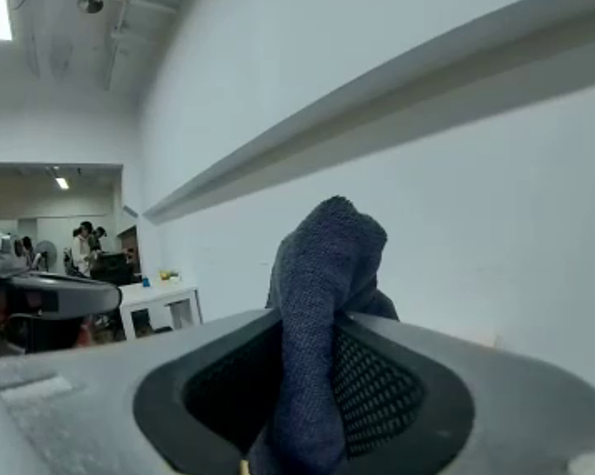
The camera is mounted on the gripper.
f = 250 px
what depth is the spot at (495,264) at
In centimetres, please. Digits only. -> 50.4
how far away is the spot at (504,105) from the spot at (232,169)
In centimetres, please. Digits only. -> 115.4
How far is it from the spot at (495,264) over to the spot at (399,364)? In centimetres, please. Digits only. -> 61.3
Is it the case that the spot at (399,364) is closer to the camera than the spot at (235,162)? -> yes
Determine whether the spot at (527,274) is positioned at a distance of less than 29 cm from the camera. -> no
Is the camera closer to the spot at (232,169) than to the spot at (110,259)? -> yes
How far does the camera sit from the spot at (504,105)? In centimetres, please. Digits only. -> 40.8
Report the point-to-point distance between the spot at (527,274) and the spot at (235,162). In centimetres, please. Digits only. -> 114.2
